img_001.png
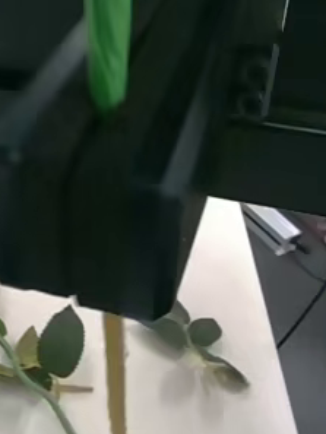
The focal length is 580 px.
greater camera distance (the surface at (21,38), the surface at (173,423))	The surface at (173,423).
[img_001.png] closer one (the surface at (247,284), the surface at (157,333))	The surface at (157,333).
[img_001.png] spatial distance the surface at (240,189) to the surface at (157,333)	17.6 inches.
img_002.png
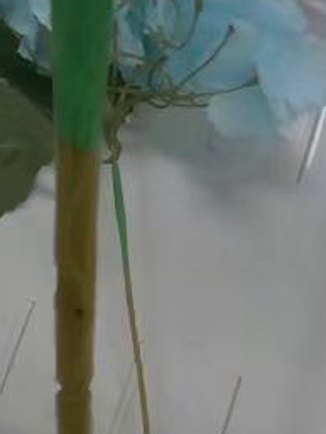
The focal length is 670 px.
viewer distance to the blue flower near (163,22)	11.5 inches.
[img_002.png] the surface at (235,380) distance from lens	13.0 inches.
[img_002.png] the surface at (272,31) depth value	11.7 inches.
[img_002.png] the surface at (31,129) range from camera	12.0 inches.
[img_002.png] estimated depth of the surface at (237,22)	11.6 inches.
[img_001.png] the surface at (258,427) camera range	20.9 inches.
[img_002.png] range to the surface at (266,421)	12.9 inches.
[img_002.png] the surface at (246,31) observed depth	11.7 inches.
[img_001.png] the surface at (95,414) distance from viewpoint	17.6 inches.
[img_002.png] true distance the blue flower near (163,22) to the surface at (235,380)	6.8 inches.
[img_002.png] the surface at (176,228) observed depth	13.4 inches.
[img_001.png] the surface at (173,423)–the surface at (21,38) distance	16.9 inches.
